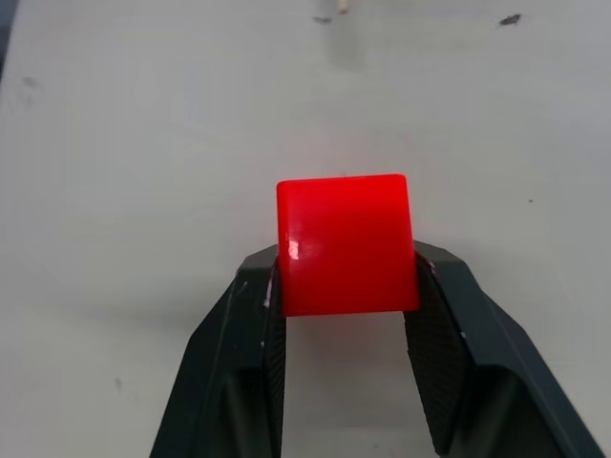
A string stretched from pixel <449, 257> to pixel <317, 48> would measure 8.1 centimeters.
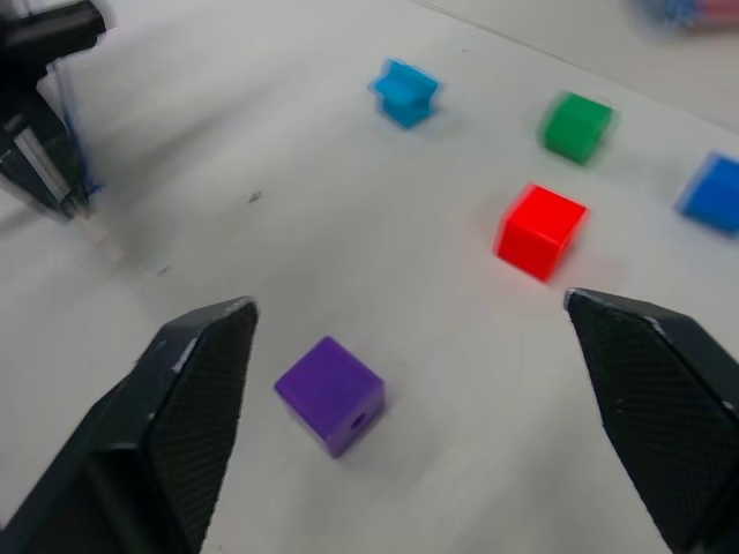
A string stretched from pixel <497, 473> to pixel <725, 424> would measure 10.9 centimeters.
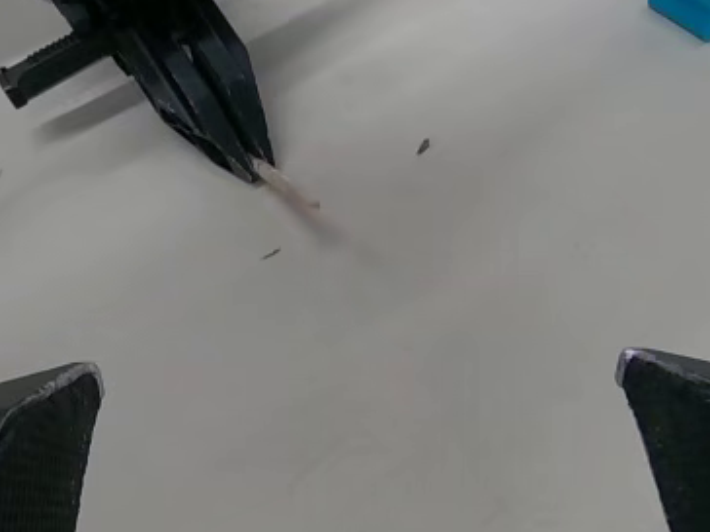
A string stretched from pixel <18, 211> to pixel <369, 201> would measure 12.4 centimeters.
